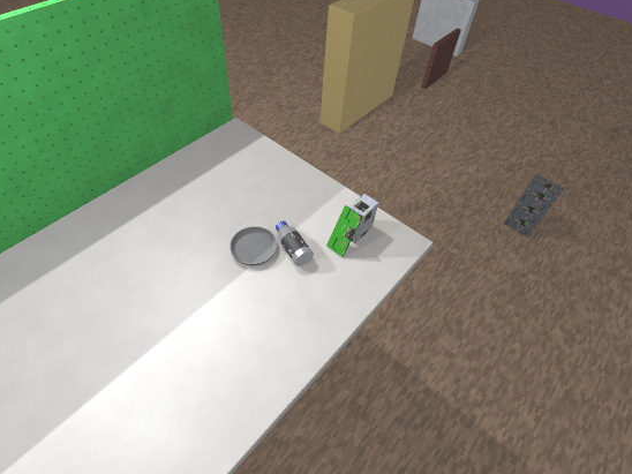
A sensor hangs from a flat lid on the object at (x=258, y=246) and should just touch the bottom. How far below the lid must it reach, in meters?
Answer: 0.015 meters.
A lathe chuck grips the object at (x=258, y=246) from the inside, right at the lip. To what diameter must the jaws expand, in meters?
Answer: 0.105 meters.
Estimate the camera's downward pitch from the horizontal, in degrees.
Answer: 52°.
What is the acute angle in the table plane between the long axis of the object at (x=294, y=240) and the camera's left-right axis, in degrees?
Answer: 58°.
